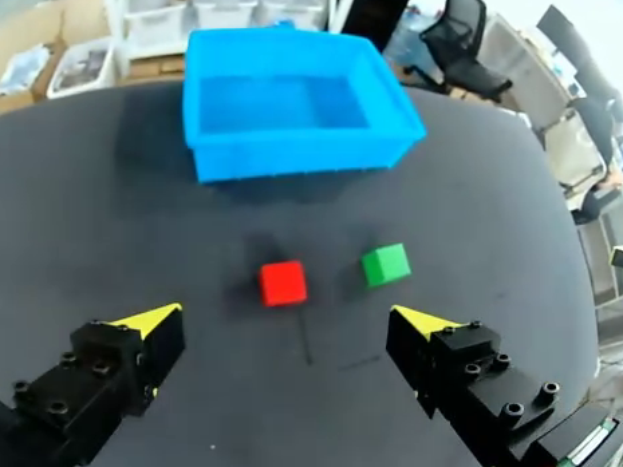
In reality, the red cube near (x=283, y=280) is 3.4 cm wide.
